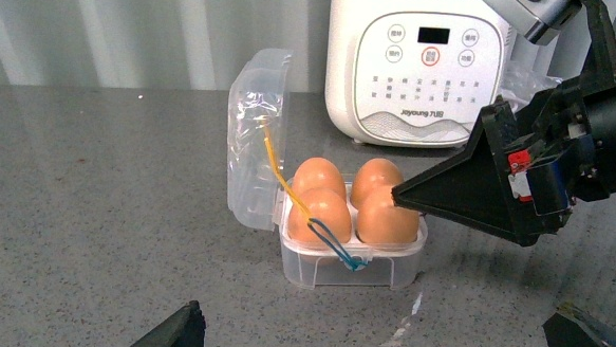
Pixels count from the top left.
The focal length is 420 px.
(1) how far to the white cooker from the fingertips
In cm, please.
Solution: 39 centimetres.
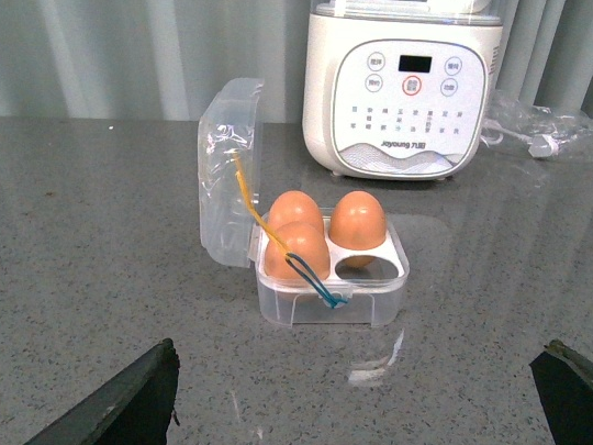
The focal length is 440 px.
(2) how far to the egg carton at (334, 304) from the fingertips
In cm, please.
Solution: 17 centimetres.
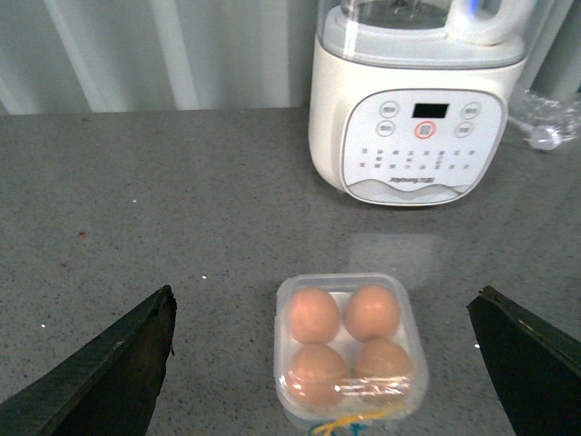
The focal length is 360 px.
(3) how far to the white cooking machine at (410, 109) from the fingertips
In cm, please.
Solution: 28 centimetres.
